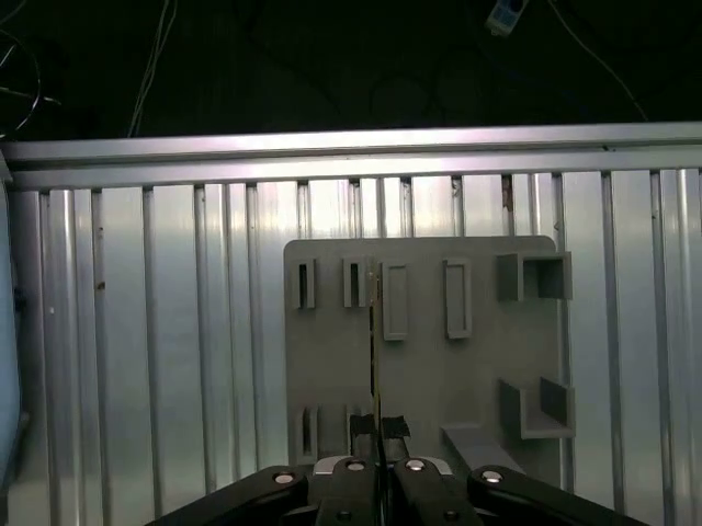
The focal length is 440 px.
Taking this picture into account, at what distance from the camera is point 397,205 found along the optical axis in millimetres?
337

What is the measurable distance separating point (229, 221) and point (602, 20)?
132.6 cm

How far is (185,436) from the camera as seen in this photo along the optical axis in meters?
0.332

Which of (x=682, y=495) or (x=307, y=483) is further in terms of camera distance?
(x=682, y=495)

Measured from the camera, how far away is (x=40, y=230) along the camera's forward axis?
332 millimetres

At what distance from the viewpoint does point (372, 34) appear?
1163mm

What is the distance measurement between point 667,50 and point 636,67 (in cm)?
9.9

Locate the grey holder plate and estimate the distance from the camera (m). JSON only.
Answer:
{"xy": [439, 373], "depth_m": 0.327}

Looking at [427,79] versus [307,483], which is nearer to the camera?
[307,483]

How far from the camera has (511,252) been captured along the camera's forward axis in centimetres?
32.9

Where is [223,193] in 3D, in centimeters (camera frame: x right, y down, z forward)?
(-9.9, -5.8, 33.6)

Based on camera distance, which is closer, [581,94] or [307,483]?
[307,483]

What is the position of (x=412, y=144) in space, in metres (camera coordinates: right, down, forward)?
(0.048, -0.096, 0.336)

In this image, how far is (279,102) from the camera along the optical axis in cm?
116.0

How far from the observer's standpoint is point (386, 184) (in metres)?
0.337

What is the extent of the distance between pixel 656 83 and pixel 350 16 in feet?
2.836

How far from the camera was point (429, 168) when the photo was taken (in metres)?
0.337

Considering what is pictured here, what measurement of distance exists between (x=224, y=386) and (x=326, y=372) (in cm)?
8.0
